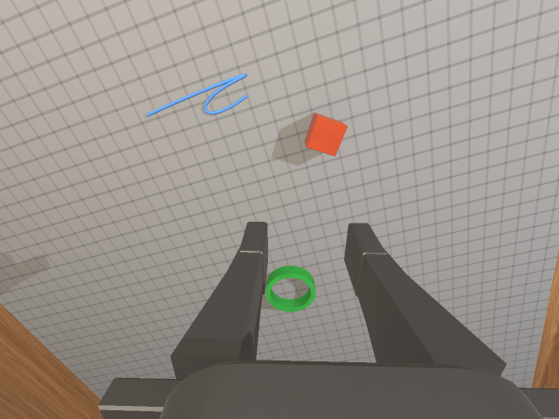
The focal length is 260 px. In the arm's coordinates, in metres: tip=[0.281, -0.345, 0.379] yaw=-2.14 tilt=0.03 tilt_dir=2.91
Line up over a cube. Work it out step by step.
Cube: pixel (325, 134)
Going straight down, the gripper lands at: (291, 130)
Offset right in the picture ≈ 0.044 m
Offset up in the picture ≈ 0.002 m
Picture right, in the arm's axes = (cos(yaw), sin(yaw)) = (cos(-2.14), sin(-2.14)) = (-0.539, -0.842)
Picture up, in the arm's axes = (-sin(yaw), cos(yaw)) = (0.842, -0.539)
Move = offset right * picture right + offset up * picture up = 0.044 * (-0.539, -0.842) + 0.002 * (0.842, -0.539) = (-0.022, -0.038) m
Target = tip + move = (0.281, -0.345) + (-0.022, -0.038) = (0.259, -0.383) m
Length of the move = sqrt((-0.022)^2 + (-0.038)^2) = 0.044 m
Lined up already (within 0.02 m)? 0.044 >= 0.02, so no
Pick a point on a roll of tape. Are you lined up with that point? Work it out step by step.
Roll of tape: pixel (294, 302)
Going straight down, the gripper lands at: (291, 130)
Offset right in the picture ≈ 0.013 m
Offset up in the picture ≈ -0.329 m
Picture right, in the arm's axes = (cos(yaw), sin(yaw)) = (cos(-2.14), sin(-2.14)) = (-0.539, -0.842)
Picture up, in the arm's axes = (-sin(yaw), cos(yaw)) = (0.842, -0.539)
Move = offset right * picture right + offset up * picture up = 0.013 * (-0.539, -0.842) + (-0.329) * (0.842, -0.539) = (-0.284, 0.166) m
Target = tip + move = (0.281, -0.345) + (-0.284, 0.166) = (-0.003, -0.179) m
Length of the move = sqrt((-0.284)^2 + 0.166^2) = 0.329 m
Lined up (within 0.02 m)? 0.329 >= 0.02, so no
